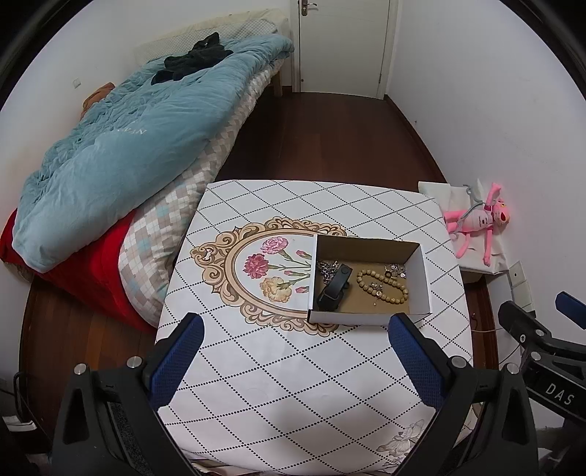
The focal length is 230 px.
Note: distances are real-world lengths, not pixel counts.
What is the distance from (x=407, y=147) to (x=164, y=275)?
1644 millimetres

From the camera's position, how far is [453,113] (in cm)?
83.4

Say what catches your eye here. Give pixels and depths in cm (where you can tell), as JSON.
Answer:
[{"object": "teal quilt", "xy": [109, 154]}, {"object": "white door", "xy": [344, 44]}, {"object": "pink plush toy", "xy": [479, 220], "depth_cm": 65.6}, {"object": "open white cardboard box", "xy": [421, 280], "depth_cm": 31.0}, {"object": "black smart band", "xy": [335, 287]}, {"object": "wooden bead bracelet", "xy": [382, 287]}]

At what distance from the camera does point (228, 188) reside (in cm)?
49.7

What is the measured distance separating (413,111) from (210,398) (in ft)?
6.437

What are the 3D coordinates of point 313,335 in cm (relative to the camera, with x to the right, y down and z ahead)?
(2.9, 13.3, 32.8)

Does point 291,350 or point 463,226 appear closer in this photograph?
point 291,350

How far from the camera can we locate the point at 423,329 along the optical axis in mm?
321

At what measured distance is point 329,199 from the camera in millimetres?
470

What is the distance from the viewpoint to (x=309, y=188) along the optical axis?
1.601 feet

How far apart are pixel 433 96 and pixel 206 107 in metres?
1.372

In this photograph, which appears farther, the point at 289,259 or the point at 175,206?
the point at 175,206

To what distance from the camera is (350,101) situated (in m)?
1.752

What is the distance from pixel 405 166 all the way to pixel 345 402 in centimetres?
137.3

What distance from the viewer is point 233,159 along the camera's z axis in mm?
1247

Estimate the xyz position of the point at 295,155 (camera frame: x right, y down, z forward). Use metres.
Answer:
(0.007, -0.558, 1.261)

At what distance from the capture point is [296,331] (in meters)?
0.331

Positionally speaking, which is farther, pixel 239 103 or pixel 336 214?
pixel 239 103
